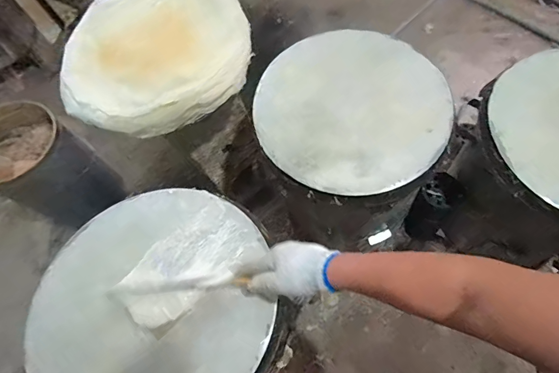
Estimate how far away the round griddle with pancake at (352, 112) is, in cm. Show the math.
Edge pixels: (252, 112), (454, 112)
Physical size ≈ 40.6 cm
Size in the image = 454 - 252 = 202 px
Focal length ≈ 380 px
Distance from the camera = focal length · physical size / size in the image = 380 · 40.6 / 202 = 76.4 cm
